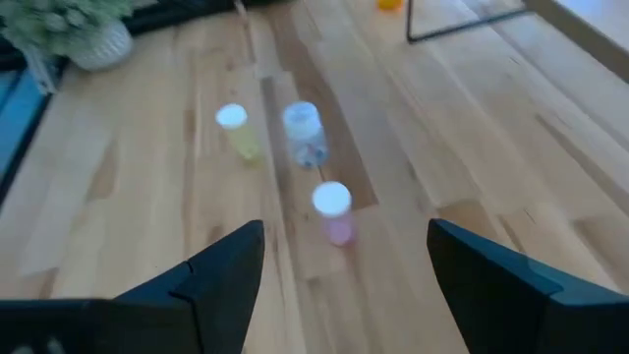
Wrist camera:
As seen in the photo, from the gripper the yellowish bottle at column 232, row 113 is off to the left.
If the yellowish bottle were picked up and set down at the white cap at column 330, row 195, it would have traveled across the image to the right.
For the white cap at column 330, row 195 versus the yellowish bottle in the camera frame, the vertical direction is down.
